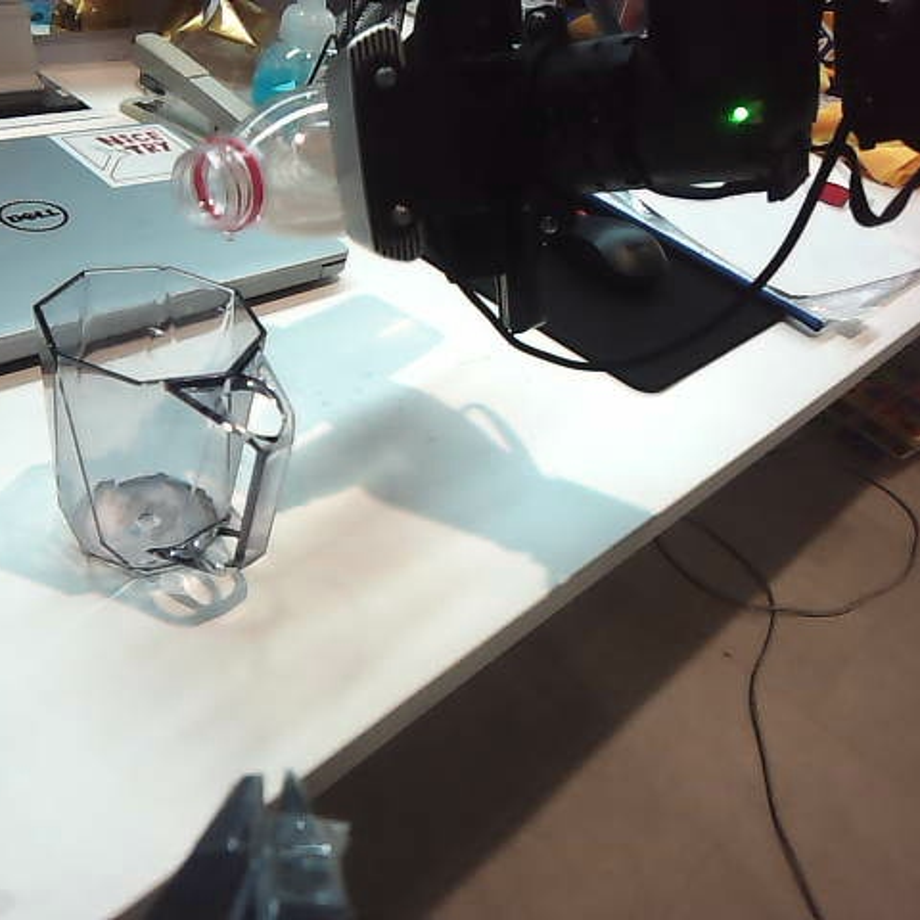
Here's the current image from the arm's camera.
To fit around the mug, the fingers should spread 8.8 centimetres.
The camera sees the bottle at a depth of 33.3 centimetres.
